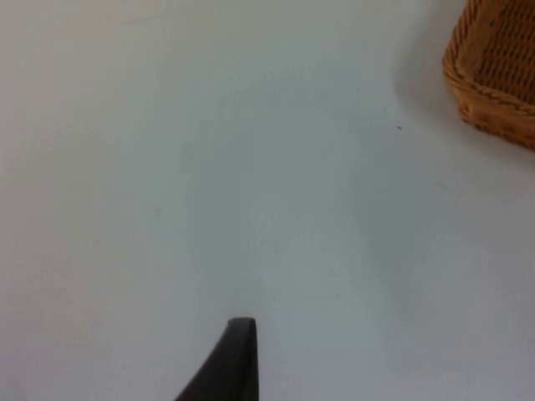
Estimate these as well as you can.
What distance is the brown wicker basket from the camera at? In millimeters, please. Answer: Around 456 mm
